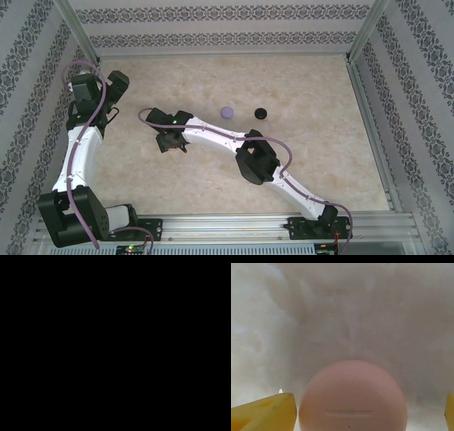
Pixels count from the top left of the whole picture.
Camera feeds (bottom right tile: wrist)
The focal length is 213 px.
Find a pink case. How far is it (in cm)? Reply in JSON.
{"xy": [353, 404], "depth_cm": 9.1}
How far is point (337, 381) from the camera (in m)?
0.09
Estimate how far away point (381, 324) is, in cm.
10.5
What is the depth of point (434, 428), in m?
0.11
